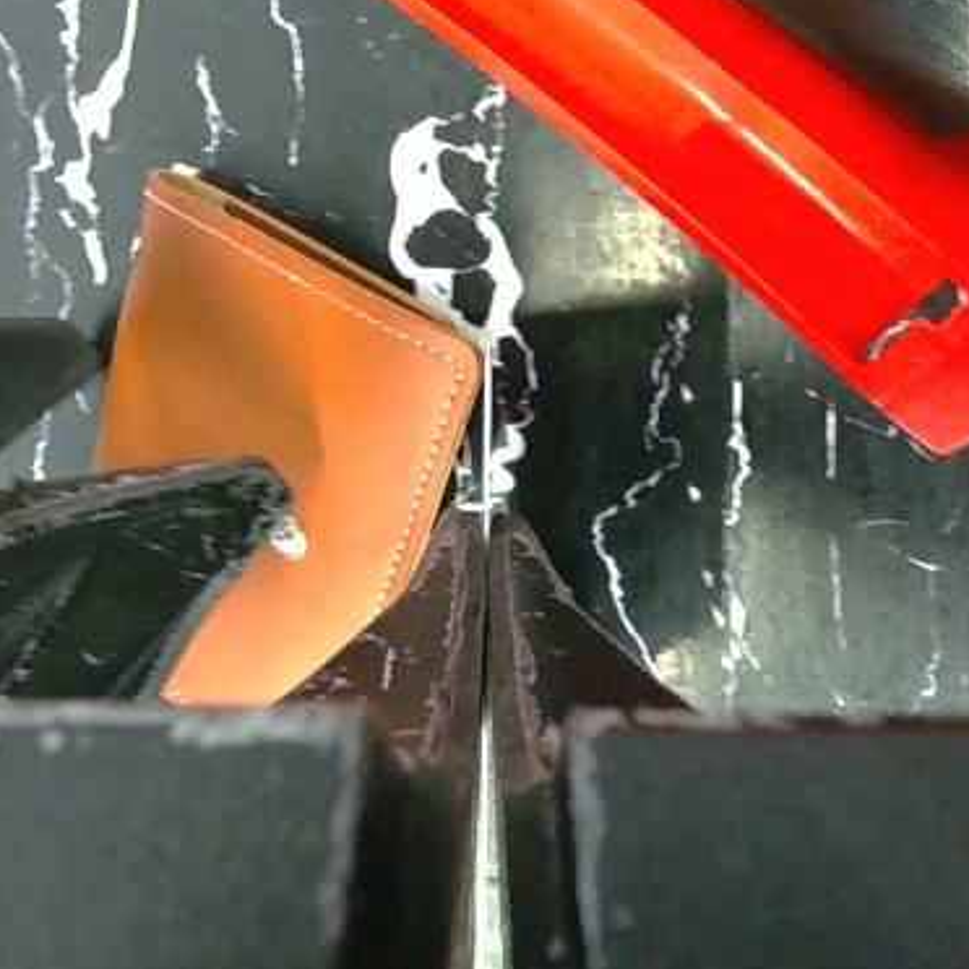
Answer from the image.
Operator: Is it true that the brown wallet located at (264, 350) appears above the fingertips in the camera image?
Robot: yes
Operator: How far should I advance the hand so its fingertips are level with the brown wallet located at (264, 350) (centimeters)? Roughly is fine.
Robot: roughly 5cm
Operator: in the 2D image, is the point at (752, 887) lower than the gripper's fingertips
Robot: yes
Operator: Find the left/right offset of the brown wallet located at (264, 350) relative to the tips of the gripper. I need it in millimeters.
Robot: 42mm to the left
